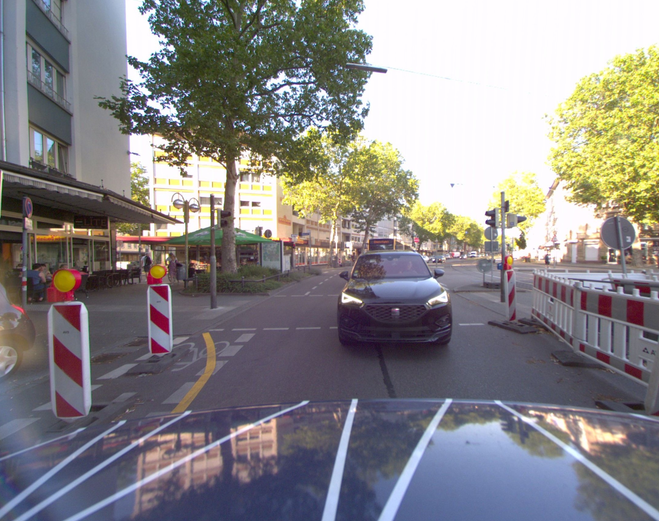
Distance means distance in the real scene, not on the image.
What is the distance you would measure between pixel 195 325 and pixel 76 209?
923 cm

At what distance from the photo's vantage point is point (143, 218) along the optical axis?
1576 centimetres

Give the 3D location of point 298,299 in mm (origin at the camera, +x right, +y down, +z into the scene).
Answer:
(-1152, 1466, 10739)

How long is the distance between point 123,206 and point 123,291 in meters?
4.83

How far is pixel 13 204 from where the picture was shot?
6.01m

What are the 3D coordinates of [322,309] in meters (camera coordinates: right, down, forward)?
(-0.17, 1.50, 8.60)

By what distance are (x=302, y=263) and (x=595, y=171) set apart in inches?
1383

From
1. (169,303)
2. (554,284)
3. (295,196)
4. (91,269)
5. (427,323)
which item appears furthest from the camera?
(295,196)

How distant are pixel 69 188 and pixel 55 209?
15.6 ft

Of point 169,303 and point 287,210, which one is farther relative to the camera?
point 287,210

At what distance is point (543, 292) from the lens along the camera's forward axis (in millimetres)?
4856

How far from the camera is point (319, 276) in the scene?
69.8 feet

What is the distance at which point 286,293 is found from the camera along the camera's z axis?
40.2 feet

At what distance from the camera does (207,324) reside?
740 centimetres

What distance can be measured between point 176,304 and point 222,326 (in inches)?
169

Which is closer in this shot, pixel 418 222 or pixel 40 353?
pixel 40 353

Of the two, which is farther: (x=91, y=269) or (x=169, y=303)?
(x=91, y=269)

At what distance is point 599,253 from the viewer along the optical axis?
121ft

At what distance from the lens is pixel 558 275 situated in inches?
759

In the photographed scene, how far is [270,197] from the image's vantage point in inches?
1316

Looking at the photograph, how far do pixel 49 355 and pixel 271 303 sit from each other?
7.63 meters

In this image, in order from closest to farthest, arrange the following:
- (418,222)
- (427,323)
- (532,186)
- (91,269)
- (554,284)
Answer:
1. (427,323)
2. (554,284)
3. (91,269)
4. (532,186)
5. (418,222)

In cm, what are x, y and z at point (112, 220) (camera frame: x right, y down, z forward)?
(-1168, -216, 1632)
